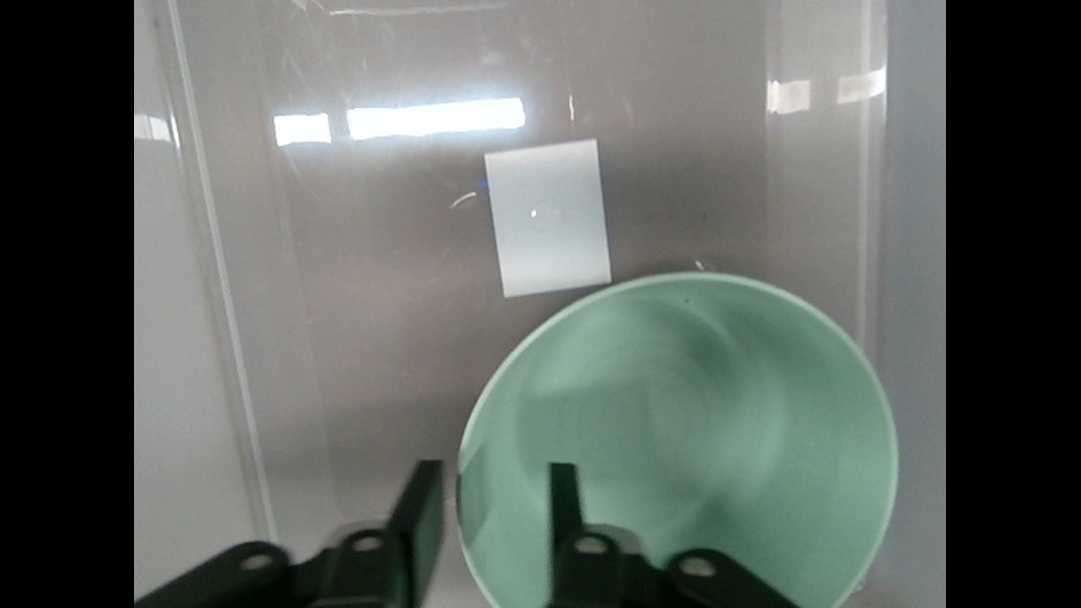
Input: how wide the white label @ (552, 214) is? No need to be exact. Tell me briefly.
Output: I'd estimate 4 cm.
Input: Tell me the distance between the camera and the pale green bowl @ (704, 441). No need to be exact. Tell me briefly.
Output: About 21 cm.
